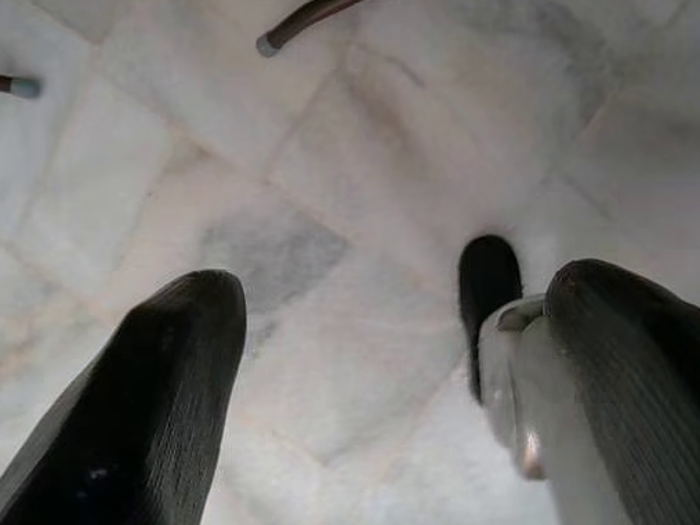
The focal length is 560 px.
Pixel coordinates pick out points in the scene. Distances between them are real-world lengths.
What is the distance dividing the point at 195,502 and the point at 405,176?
23.65 inches

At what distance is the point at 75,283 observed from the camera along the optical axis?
735mm

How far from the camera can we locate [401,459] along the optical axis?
2.187ft

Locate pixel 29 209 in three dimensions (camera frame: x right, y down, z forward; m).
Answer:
(-0.428, -0.071, 0.746)

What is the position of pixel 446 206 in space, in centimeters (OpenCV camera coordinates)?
(11.1, -6.6, 65.0)

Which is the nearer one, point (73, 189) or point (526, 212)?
point (526, 212)

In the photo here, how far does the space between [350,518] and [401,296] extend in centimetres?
27.5

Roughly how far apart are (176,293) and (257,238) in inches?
24.07

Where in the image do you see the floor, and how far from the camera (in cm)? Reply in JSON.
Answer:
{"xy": [327, 125], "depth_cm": 66.8}

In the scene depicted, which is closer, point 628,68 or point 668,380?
point 668,380

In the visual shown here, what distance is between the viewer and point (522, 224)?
63.9 cm

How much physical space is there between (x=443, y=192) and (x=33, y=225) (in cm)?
53.9

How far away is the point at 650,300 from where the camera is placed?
0.255ft

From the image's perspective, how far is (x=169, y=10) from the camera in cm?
69.1

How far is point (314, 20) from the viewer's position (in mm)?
635

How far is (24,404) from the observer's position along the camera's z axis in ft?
2.487

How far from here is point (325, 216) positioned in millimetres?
672

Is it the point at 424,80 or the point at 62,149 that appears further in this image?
the point at 62,149
